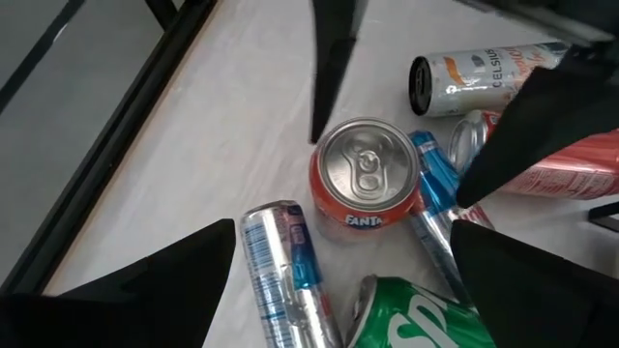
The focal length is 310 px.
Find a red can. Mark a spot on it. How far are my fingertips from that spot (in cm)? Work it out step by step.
Where the fingertips would meet: pixel (341, 231), depth ≈ 11.0 cm
Red can: pixel (364, 164), depth ≈ 16.4 cm
Ahead = object depth − fingertip depth = 16.4 − 11.0 = 5.4 cm
Right of the fingertips ≈ 1.7 cm
Down from the fingertips ≈ -2.5 cm
Straight-line distance = √(ahead² + right² + down²) = √(5.4² + 1.7² + (-2.5)²) = 6.2 cm
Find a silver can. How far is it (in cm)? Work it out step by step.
Position in the image: (300, 325)
Edges: (254, 290), (319, 270)
Size in pixels = √((319 − 254)² + (290 − 270)²) = 68 px
Actual size ≈ 4.8 cm
Distance = focal length × actual size / size in pixels = 310 × 4.8 / 68 = 21.9 cm
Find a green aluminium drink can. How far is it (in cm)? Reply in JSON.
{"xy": [407, 318], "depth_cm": 19.5}
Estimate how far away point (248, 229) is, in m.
0.228
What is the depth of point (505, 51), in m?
0.266
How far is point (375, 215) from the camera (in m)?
0.158
